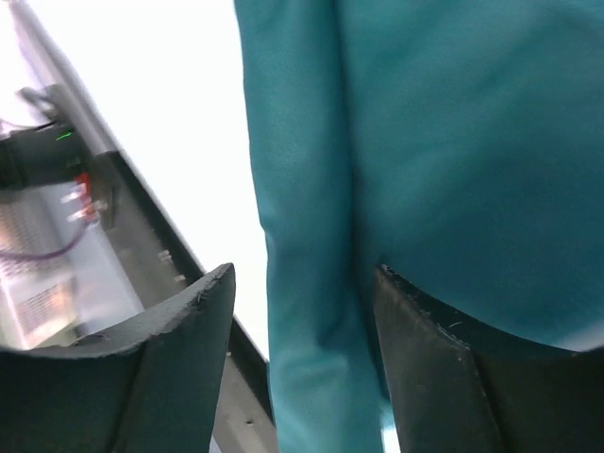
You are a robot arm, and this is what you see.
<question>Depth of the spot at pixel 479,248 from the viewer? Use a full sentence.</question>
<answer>The spot at pixel 479,248 is at a depth of 131 mm.</answer>
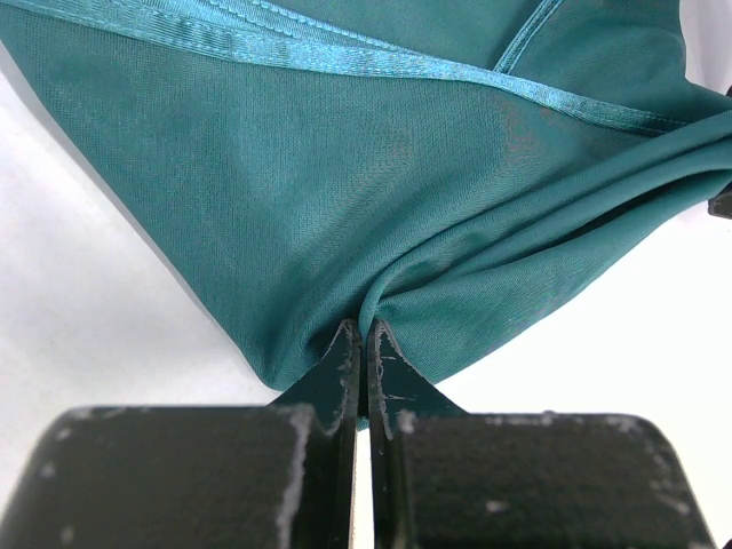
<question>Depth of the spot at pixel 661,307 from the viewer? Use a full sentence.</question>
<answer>The spot at pixel 661,307 is at a depth of 227 mm.</answer>
